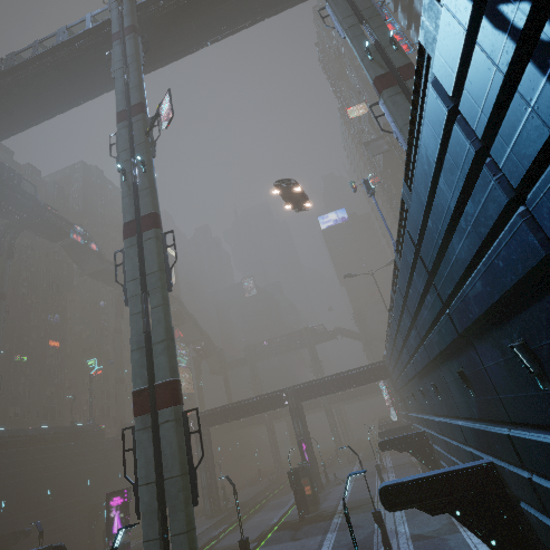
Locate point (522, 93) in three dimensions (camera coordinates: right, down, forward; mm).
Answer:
(2851, -2117, 4102)

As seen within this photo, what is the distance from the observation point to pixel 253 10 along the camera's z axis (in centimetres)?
3106

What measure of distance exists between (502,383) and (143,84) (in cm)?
2627

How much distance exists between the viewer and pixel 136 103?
74.5 feet

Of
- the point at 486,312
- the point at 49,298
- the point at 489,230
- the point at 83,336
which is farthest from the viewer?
the point at 83,336

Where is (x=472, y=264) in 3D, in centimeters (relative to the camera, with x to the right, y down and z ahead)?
(407, -24, 759)

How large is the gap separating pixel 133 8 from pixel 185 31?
17.4 ft

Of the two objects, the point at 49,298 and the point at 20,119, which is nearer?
the point at 20,119

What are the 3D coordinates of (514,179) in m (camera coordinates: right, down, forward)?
(3.24, -1.32, 4.90)

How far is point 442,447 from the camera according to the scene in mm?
22051

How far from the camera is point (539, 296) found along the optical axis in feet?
19.3

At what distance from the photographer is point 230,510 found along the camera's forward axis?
48780 millimetres

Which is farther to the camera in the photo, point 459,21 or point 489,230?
point 489,230

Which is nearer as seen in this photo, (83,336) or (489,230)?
(489,230)

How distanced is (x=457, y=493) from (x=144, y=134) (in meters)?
22.9

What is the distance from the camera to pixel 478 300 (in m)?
7.88

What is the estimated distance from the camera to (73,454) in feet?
145

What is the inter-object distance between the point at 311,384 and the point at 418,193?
41.5 m

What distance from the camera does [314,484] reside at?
39295 mm

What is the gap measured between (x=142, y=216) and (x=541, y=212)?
18.3 meters

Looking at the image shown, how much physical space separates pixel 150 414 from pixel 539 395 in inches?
542

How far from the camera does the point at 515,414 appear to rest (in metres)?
8.86

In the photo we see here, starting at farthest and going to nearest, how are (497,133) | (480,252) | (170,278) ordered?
(170,278), (480,252), (497,133)
